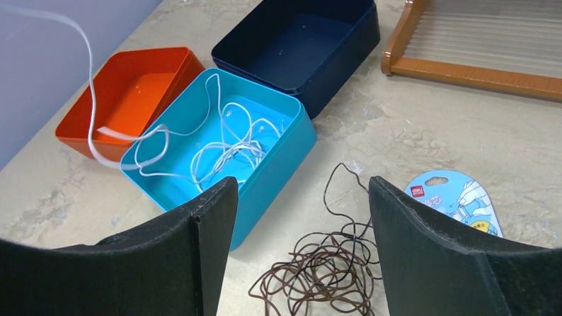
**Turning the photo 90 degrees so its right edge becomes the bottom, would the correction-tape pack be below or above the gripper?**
below

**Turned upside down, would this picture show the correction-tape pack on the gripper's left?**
yes

